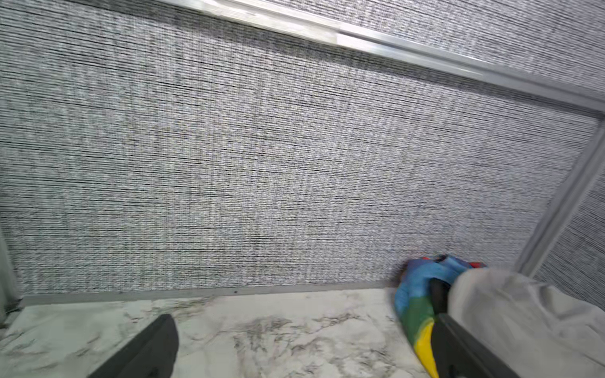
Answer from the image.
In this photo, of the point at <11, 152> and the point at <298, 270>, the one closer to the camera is the point at <11, 152>.
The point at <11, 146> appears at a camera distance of 40 centimeters.
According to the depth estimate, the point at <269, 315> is 52 centimeters from the camera.
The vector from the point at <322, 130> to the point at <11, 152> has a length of 49 centimeters.
